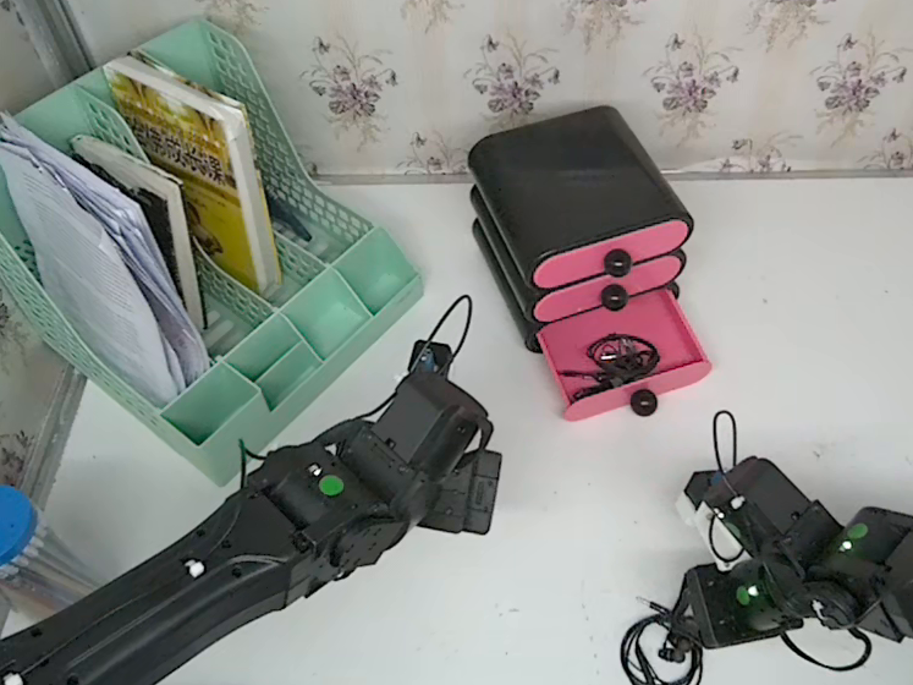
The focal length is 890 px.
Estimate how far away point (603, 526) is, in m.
0.917
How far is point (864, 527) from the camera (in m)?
0.646
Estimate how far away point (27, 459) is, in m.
1.014
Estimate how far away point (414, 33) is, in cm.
110.1
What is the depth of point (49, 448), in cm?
102.9
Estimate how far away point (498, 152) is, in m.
1.026
